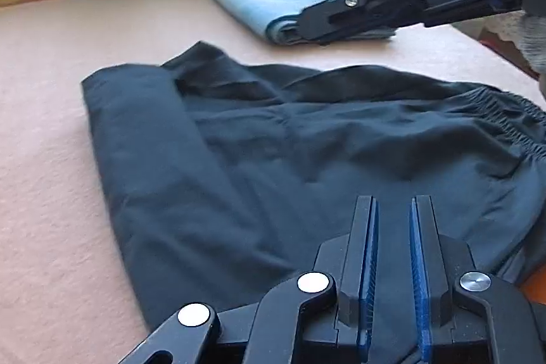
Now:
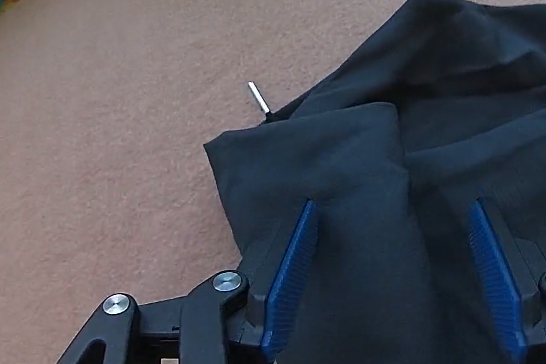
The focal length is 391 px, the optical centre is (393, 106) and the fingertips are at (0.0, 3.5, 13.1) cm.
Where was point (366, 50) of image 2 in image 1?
[168, 63]
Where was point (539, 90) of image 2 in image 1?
[262, 101]
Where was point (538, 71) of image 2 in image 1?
[262, 91]
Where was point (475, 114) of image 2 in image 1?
[221, 106]
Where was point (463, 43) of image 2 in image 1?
[220, 71]
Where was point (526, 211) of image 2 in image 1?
[234, 147]
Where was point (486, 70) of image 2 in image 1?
[229, 84]
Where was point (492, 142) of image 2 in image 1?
[221, 113]
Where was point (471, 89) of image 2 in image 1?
[222, 95]
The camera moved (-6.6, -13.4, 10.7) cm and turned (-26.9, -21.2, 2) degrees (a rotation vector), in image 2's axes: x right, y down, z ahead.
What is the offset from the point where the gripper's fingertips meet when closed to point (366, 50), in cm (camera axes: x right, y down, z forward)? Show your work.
Same point in image 1: (168, 63)
Lens distortion: significant, but it mostly cancels in the depth
Without the rotation = (168, 63) rotated by (26.9, 21.2, -2) degrees = (310, -123)
Parallax in y = -123 − 50 = -173 px
Pixels from centre = -123 − 106 = -229 px
Depth = (focal length × move down − pixels from centre × move ahead) ÷ parallax = (391 × (-13.4) − (-229) × 10.7) ÷ (-173) = (-5239.4 − (-2450.3)) ÷ (-173) = -2789.1 ÷ (-173) = 16.1 cm
Right of the camera = (x − centre x) × depth ÷ focal length = (366 − 393) × 16.1 ÷ 391 = -1.1 cm
Down from the camera = (y − centre y) × depth ÷ focal length = (50 − 106) × 16.1 ÷ 391 = -2.3 cm
Offset = (right, down, depth) − fingertips = (-1.1, -2.3, 16.1) − (0.0, 3.5, 13.1) = (-1.1, -5.8, 3.0) cm
Between the fingers? no
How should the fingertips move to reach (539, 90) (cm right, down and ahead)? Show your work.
Same point in image 1: (262, 101)
Lens distortion: small
Without the rotation = (262, 101) rotated by (26.9, 21.2, -2) degrees = (404, -92)
Parallax in y = -92 − 90 = -182 px
Pixels from centre = -92 − 106 = -198 px
Depth = (focal length × move down − pixels from centre × move ahead) ÷ parallax = (391 × (-13.4) − (-198) × 10.7) ÷ (-182) = (-5239.4 − (-2118.6)) ÷ (-182) = -3120.8 ÷ (-182) = 17.1 cm
Right of the camera ≈ 6.8 cm
Down from the camera ≈ -0.8 cm
Offset = (right, down, depth) − fingertips = (6.8, -0.8, 17.1) − (0.0, 3.5, 13.1) = (6.8, -4.3, 4.0) cm
Between the fingers? no
